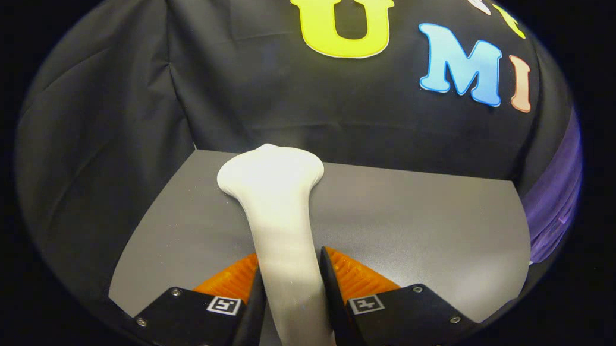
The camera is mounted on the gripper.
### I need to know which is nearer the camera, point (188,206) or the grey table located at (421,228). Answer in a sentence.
Comparing point (188,206) and the grey table located at (421,228), the smaller distance from the camera belongs to the grey table located at (421,228).

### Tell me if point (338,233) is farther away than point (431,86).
No

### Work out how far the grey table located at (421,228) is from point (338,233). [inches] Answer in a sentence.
distance from the grey table located at (421,228) to point (338,233) is roughly 3.9 in

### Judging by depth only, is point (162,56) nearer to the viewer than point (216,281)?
No

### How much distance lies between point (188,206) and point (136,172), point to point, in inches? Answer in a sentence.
In the real scene, point (188,206) and point (136,172) are separated by 20.4 in, point to point.

